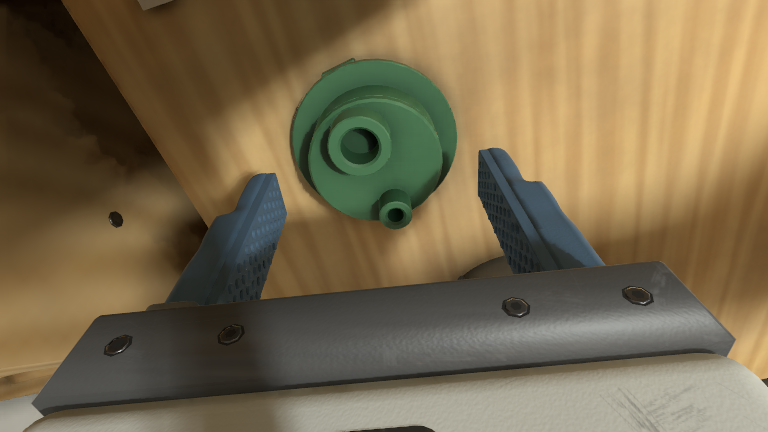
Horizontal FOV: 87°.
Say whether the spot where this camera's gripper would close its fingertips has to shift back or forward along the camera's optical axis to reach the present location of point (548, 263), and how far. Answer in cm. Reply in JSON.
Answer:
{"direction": "back", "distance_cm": 6.5}

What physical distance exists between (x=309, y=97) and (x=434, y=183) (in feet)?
0.220

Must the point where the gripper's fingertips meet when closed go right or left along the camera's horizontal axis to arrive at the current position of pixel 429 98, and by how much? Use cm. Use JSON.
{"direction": "right", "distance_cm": 2.2}

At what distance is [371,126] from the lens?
15.3cm

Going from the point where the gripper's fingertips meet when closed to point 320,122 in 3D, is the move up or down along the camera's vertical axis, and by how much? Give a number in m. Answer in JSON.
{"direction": "up", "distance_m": 0.026}

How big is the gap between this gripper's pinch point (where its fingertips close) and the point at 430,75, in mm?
59

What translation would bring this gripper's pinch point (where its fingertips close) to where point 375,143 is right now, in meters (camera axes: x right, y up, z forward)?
(-0.002, 0.017, 0.006)

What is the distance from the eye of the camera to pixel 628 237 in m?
0.238

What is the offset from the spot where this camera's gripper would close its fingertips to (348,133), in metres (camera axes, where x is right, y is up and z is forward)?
(-0.013, 0.021, 0.003)

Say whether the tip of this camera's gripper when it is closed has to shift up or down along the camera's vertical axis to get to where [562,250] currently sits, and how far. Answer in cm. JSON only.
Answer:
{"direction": "down", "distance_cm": 2.2}

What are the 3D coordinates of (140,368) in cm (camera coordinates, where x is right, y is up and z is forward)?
(-4.1, -2.6, 6.8)

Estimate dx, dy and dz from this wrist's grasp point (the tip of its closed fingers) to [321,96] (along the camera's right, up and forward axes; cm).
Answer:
(-2.6, 3.9, 1.6)

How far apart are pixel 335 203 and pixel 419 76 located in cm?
6.7

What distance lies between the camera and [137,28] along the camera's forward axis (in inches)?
6.70

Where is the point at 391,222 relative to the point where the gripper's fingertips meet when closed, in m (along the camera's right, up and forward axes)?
(0.005, -0.016, 0.014)

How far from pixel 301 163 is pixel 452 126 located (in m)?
0.074

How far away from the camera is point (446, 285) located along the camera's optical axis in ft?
0.252

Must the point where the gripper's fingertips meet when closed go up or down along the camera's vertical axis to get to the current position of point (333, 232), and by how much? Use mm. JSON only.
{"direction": "down", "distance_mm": 23}

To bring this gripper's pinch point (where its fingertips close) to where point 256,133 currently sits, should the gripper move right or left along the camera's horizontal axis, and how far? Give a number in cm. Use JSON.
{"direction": "left", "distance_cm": 6.0}

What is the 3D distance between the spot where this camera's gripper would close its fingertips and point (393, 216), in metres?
0.023
